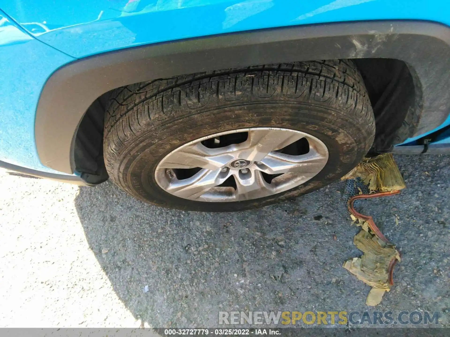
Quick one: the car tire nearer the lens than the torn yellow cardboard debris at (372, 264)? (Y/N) Y
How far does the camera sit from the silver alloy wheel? 1.13 m
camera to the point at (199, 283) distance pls 1.30 m
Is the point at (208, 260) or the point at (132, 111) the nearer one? the point at (132, 111)
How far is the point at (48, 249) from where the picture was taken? 1.42 m
